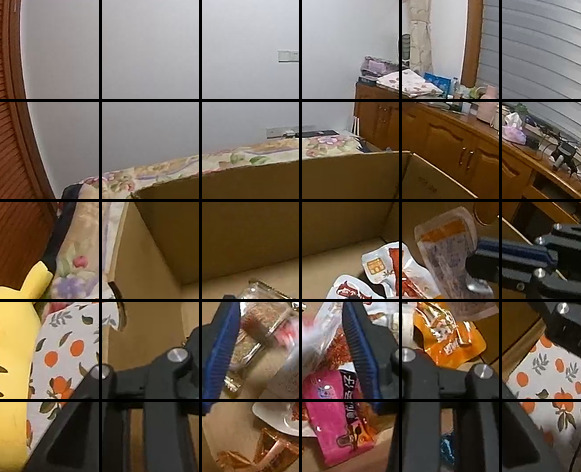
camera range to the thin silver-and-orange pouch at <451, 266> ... 15.8 centimetres
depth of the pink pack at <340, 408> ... 17.4 centimetres
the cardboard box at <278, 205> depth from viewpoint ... 27.2 centimetres
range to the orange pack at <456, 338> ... 22.2 centimetres
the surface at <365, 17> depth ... 159.1 centimetres
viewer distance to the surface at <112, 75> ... 127.7 centimetres
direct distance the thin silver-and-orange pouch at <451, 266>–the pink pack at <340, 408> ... 13.1 centimetres
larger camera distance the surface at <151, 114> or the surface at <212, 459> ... the surface at <151, 114>
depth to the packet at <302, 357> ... 20.7 centimetres
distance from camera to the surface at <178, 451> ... 4.3 centimetres
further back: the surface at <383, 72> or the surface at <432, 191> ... the surface at <383, 72>
